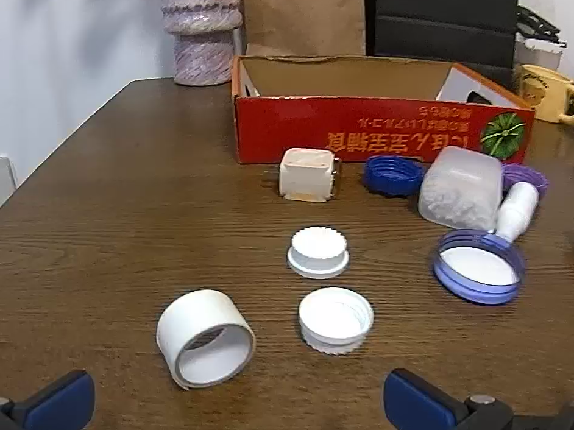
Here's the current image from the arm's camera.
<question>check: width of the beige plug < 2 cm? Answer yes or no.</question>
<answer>no</answer>
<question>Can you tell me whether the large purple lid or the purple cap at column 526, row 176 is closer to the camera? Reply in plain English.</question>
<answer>Should be the large purple lid.</answer>
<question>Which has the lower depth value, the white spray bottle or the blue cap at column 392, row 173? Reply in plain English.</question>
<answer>The white spray bottle is closer.</answer>
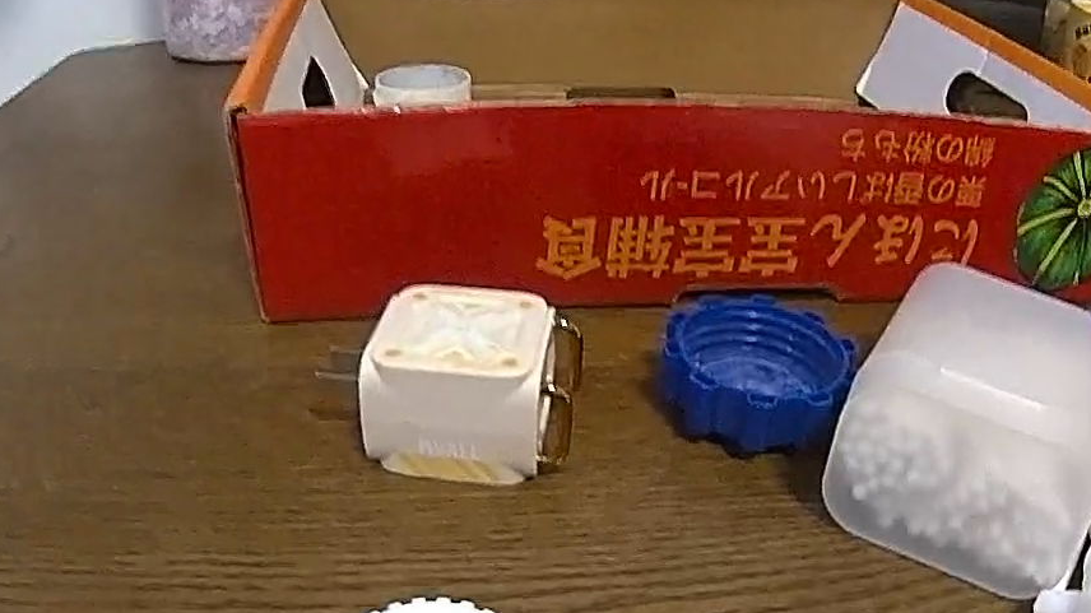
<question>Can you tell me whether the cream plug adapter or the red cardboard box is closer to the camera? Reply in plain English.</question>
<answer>Should be the cream plug adapter.</answer>
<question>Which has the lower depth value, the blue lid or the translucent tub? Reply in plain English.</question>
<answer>The translucent tub is closer.</answer>
